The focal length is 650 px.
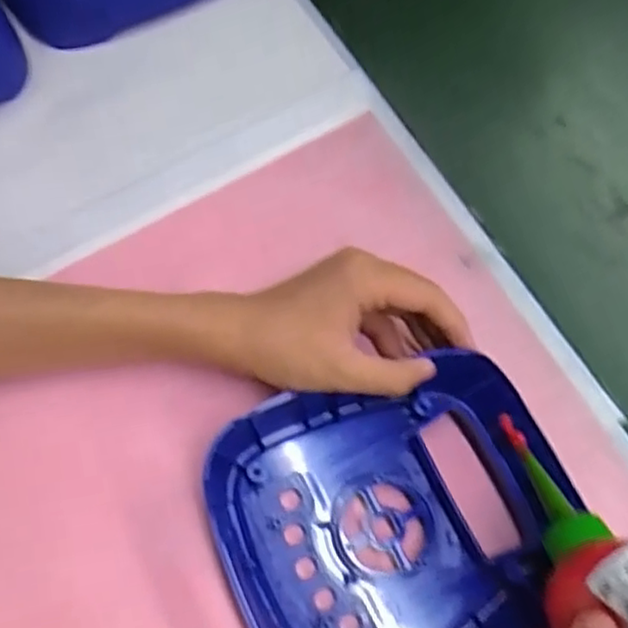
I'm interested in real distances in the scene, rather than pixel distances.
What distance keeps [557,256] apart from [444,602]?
249 millimetres

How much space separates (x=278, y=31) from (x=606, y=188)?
24.8 cm

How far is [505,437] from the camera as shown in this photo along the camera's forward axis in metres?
0.362

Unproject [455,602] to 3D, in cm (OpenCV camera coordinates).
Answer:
(7.5, 15.4, 35.6)

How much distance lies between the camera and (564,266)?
0.473 metres

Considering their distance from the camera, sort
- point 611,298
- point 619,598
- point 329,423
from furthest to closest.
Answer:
point 611,298 > point 329,423 > point 619,598

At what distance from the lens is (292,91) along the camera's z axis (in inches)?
17.37

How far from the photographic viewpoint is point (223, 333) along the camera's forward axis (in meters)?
0.337

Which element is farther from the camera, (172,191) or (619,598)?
(172,191)

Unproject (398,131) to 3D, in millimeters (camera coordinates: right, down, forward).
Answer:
(58, -127, 459)

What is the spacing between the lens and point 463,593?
0.358 metres

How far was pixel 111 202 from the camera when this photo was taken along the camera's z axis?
0.409m

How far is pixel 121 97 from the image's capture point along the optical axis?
1.372ft

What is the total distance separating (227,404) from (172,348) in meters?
0.046

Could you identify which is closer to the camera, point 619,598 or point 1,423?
point 619,598

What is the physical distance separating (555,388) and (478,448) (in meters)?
0.074

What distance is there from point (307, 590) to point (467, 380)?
0.143 meters

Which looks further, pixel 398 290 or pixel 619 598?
pixel 398 290

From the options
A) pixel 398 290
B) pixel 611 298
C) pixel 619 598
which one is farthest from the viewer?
pixel 611 298

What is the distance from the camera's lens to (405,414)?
389 mm

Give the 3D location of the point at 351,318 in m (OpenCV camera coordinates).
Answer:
(0.019, 0.002, 0.341)

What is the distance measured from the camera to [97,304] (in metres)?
0.334

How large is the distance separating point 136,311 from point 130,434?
75mm
